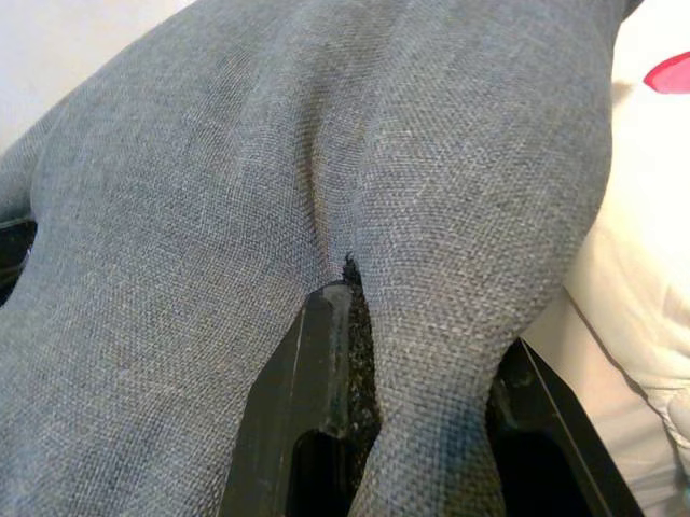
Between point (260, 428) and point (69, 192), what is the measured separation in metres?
0.089

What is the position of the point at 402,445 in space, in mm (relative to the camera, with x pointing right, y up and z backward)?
(8, -27, -60)

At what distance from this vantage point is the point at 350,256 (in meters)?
0.094

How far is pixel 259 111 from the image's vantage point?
0.369ft

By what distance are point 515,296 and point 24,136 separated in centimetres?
14.6

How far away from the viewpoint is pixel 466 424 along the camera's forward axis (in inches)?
2.41

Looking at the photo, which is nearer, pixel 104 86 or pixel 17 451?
pixel 17 451

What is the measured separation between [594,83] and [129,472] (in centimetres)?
12.2

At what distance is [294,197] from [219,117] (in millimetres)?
32

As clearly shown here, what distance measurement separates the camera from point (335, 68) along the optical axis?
11.2 centimetres

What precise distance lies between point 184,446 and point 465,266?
5.9cm

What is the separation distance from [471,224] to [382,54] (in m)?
0.059

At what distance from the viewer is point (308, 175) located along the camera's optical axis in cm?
10.7

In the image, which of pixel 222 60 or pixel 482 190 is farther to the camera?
pixel 222 60

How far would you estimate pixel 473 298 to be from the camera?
0.066m

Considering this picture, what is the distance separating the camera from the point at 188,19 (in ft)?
0.444

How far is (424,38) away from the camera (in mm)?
104

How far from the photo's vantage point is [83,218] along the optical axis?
0.354 feet

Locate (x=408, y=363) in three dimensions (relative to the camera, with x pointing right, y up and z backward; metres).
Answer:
(0.009, -0.016, -0.064)

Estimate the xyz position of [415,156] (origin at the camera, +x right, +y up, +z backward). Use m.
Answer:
(0.013, 0.019, -0.085)
